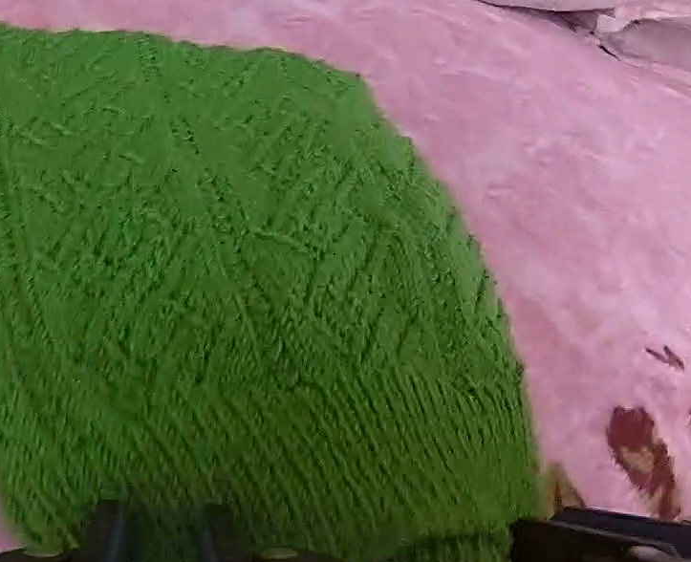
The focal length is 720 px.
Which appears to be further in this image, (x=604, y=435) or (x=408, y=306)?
(x=604, y=435)

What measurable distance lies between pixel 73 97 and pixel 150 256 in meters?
0.10

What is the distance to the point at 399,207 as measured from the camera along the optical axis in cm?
26.5

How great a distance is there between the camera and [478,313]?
0.24 metres

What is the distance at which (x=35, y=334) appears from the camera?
17.3 centimetres

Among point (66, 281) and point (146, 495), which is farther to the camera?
point (66, 281)

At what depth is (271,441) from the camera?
176 mm

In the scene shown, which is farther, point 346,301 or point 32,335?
point 346,301

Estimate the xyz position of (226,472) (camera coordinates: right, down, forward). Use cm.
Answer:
(-2.8, 4.6, 16.7)

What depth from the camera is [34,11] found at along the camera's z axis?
0.47m

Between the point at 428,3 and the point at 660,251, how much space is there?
0.46 m

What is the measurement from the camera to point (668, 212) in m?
0.57

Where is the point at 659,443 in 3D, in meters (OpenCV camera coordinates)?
(0.157, 0.072, 0.320)

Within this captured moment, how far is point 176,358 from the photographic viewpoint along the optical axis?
0.18 m

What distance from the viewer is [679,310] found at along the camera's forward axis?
43.4 centimetres

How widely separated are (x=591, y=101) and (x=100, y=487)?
727 mm

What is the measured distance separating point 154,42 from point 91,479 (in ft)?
0.75
